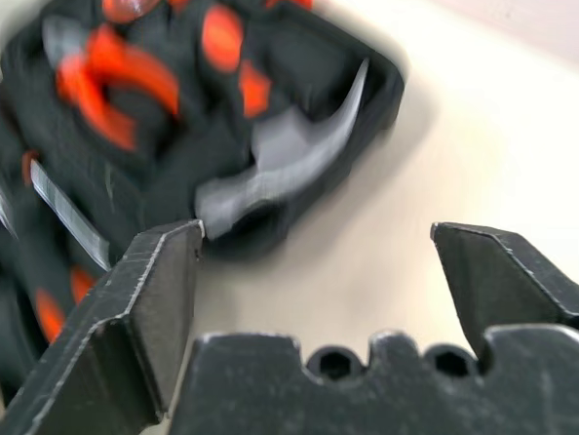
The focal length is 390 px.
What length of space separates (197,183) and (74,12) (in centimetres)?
17.1

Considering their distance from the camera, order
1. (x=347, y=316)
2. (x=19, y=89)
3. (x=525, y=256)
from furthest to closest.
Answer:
(x=19, y=89) > (x=347, y=316) > (x=525, y=256)

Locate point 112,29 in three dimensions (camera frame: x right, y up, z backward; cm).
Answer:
(-10.8, 11.5, -23.9)

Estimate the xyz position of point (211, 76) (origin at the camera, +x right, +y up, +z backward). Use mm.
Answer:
(-41, 74, -205)

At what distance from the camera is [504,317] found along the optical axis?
0.07 metres

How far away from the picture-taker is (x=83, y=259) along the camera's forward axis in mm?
184

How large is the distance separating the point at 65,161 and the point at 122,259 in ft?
0.53

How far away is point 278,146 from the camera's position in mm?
180

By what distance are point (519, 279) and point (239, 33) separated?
0.20 metres

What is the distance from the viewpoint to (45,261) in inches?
7.13

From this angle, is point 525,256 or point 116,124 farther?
point 116,124

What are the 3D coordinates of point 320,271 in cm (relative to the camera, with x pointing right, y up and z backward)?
(1.5, -2.6, -18.5)

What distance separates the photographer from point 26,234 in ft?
0.63

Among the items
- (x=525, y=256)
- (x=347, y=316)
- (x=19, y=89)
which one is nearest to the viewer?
(x=525, y=256)

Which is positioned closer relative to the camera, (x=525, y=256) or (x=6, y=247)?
(x=525, y=256)

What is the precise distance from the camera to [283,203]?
17.9 centimetres

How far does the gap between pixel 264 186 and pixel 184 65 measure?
0.303 ft

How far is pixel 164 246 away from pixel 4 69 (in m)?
0.26

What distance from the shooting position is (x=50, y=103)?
22.3 cm

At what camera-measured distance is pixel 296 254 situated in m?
0.19

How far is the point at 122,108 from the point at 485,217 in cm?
19.7

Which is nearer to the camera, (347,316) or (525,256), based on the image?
(525,256)

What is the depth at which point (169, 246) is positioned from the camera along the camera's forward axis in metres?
0.08
